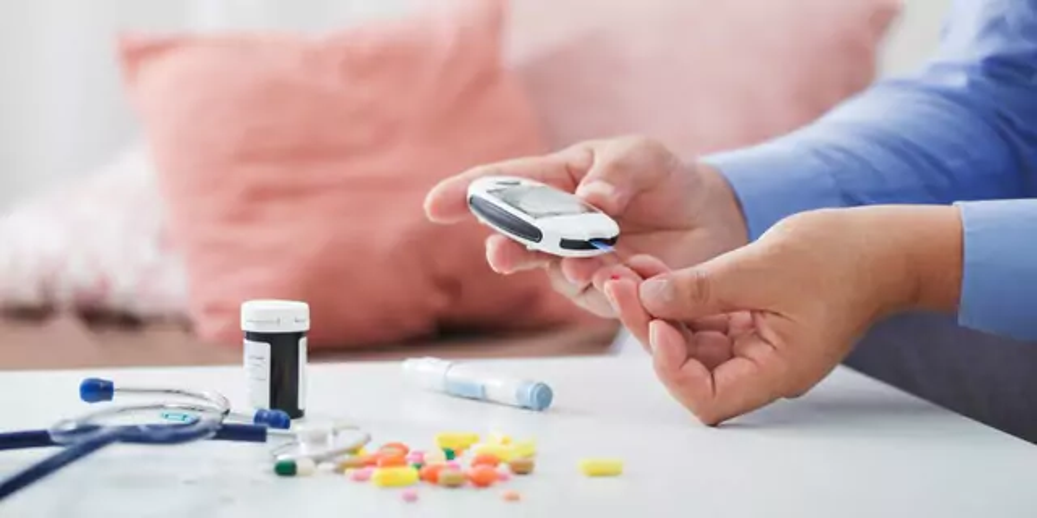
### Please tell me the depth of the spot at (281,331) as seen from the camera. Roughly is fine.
1073 millimeters.

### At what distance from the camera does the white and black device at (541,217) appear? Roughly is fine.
1108 millimeters.

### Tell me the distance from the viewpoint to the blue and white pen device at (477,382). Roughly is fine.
1147 millimeters.

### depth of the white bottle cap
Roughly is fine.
1069 millimeters.

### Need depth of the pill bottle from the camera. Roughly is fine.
1074 millimeters.

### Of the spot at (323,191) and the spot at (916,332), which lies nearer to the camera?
The spot at (916,332).

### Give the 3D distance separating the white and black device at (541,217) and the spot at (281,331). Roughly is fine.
151 millimeters.

